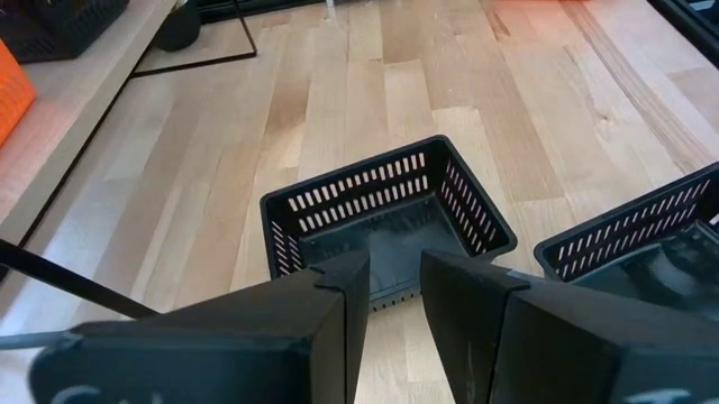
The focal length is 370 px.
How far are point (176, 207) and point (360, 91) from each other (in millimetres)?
240

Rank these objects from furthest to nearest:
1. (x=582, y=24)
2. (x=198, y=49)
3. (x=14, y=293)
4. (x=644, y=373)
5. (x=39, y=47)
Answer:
(x=198, y=49)
(x=582, y=24)
(x=14, y=293)
(x=39, y=47)
(x=644, y=373)

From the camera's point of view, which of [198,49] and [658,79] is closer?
[658,79]

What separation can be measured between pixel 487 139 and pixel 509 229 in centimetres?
15.0

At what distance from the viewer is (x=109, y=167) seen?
42.4 centimetres

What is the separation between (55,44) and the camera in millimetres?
264

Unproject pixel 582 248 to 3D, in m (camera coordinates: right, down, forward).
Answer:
(0.145, 0.028, 0.238)

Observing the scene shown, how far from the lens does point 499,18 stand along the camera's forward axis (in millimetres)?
478

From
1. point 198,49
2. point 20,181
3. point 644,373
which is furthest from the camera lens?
point 198,49

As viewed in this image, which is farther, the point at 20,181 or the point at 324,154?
the point at 324,154

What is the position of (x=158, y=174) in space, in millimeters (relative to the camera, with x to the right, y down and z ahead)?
(-227, -35, 403)

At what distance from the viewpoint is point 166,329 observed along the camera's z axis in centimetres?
4.1

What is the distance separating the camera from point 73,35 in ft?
0.87

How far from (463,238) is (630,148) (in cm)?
17.9

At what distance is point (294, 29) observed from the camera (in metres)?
0.55

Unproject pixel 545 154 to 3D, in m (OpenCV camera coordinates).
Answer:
(0.167, -0.047, 0.331)

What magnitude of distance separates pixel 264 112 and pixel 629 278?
39.4cm

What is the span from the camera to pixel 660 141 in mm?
319

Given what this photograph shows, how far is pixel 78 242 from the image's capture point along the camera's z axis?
361 millimetres

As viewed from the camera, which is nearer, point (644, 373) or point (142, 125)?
point (644, 373)

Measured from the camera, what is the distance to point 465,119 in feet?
1.23

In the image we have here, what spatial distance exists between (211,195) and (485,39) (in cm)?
37.8

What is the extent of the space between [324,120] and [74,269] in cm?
28.7
